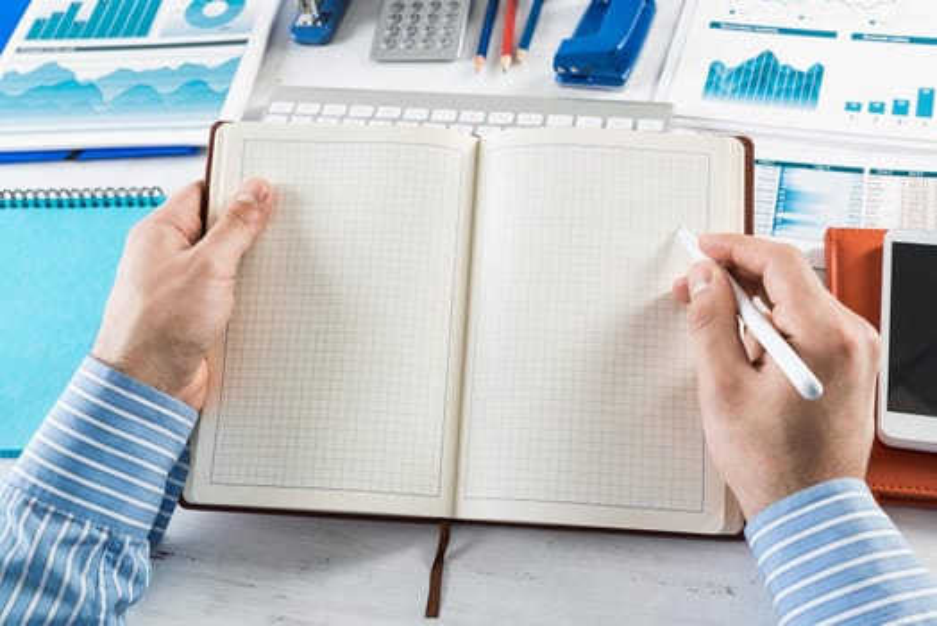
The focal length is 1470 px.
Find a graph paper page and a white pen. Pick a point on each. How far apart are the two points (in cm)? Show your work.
Graph paper page: pixel (590, 329), depth ≈ 80.3 cm
White pen: pixel (762, 329), depth ≈ 72.8 cm
Offset across the image ≈ 7.9 cm
Depth offset = 80.3 − 72.8 = 7.5 cm
Distance = √(offset across the image² + depth offset²) = √(7.9² + 7.5²) = 10.9 cm
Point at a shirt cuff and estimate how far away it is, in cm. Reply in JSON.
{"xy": [106, 449], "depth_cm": 76.7}
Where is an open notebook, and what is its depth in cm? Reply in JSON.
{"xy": [465, 328], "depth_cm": 81.7}
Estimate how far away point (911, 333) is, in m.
0.806
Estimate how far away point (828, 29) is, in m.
0.968
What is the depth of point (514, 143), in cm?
84.1
